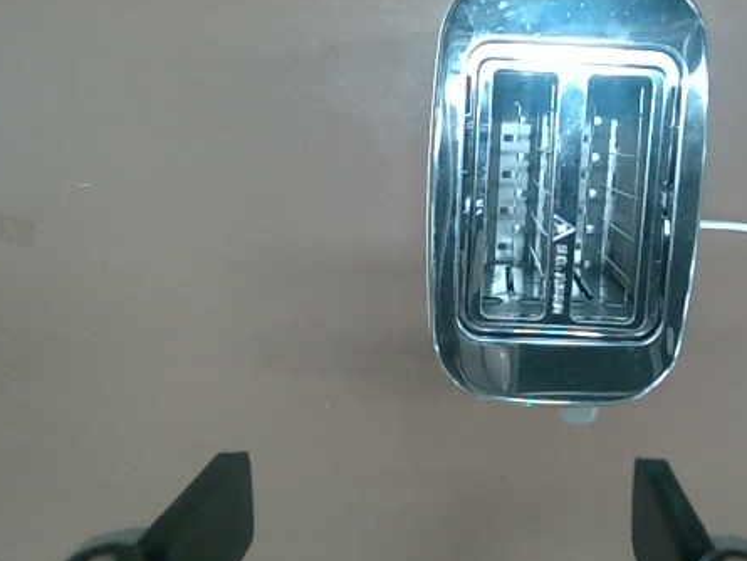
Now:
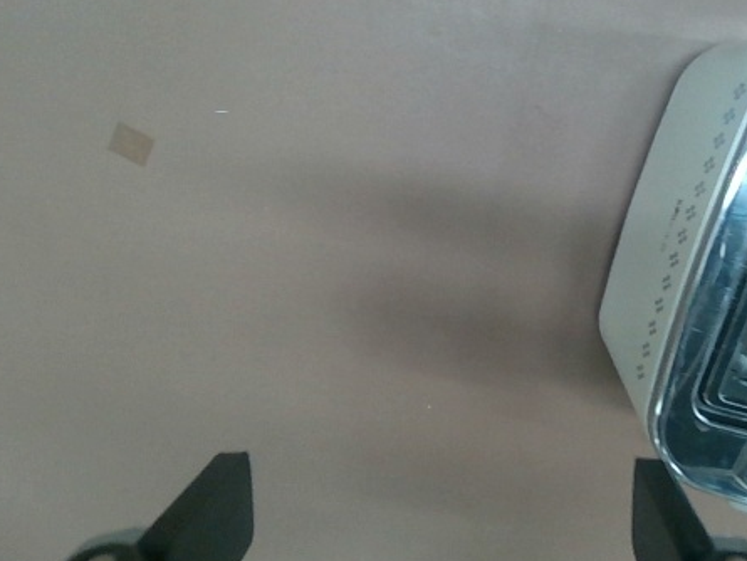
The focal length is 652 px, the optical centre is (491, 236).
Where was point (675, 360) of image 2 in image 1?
[435, 290]
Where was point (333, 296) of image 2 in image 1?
[217, 323]
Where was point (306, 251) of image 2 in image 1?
[184, 288]
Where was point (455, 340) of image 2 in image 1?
[333, 338]
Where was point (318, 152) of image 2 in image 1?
[172, 200]
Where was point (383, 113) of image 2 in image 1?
[219, 153]
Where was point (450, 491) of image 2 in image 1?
[367, 479]
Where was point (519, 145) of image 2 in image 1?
[341, 153]
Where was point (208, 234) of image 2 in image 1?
[98, 293]
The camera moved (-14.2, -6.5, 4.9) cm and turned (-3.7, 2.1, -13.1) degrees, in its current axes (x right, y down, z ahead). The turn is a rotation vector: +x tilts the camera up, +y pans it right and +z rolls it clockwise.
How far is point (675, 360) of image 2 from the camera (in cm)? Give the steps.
Same point in image 1: (435, 290)
Lens distortion: small
With the camera's turn undone = (435, 290) rotated by (3.7, -2.1, 13.1) degrees = (405, 231)
Disparity in x = 405 - 675 = -270 px
Pixels from centre = 405 - 491 = -86 px
Depth = (focal length * move right - pixels from centre * move ahead) / disparity = (652 * (-14.2) - (-86) * 4.9) / (-270) = (-9258.4 - (-421.4)) / (-270) = -8837 / (-270) = 32.7 cm
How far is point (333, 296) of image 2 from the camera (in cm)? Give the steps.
Same point in image 1: (217, 323)
Lens distortion: small
With the camera's turn undone = (217, 323) rotated by (3.7, -2.1, 13.1) degrees = (182, 214)
Disparity in x = 182 - 333 = -151 px
Pixels from centre = 182 - 491 = -309 px
Depth = (focal length * move right - pixels from centre * move ahead) / disparity = (652 * (-14.2) - (-309) * 4.9) / (-151) = (-9258.4 - (-1514.1)) / (-151) = -7744.3 / (-151) = 51.3 cm
